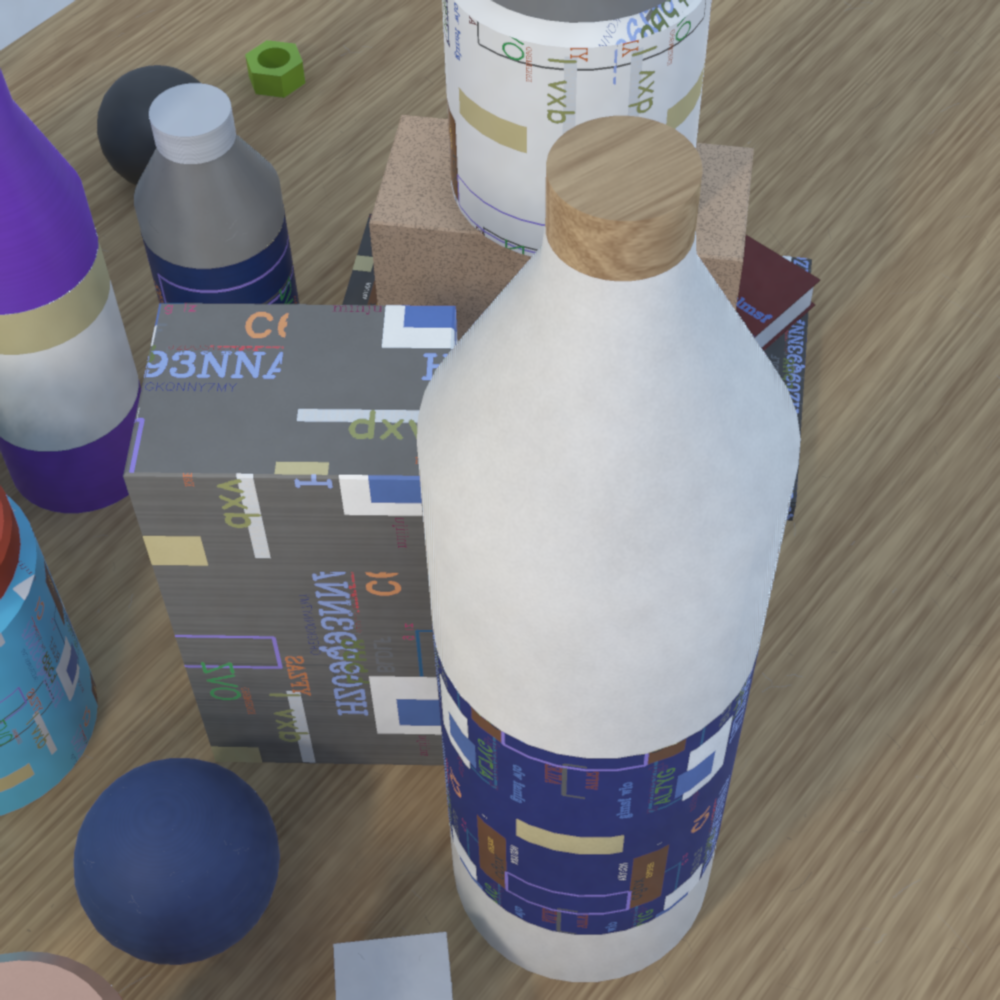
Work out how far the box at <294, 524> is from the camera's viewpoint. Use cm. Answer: It's about 46.6 centimeters away.
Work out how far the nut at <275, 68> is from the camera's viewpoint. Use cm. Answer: It's about 79.7 centimeters away.
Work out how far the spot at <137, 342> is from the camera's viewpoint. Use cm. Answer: It's about 70.7 centimeters away.
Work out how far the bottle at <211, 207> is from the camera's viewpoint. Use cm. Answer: It's about 60.8 centimeters away.
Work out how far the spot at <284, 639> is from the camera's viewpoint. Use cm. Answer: It's about 51.6 centimeters away.
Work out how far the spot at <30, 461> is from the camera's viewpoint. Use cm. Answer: It's about 62.7 centimeters away.
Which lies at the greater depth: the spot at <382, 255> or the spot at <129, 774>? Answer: The spot at <382, 255> is more distant.
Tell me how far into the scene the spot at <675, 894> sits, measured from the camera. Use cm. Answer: 49.9 centimeters.
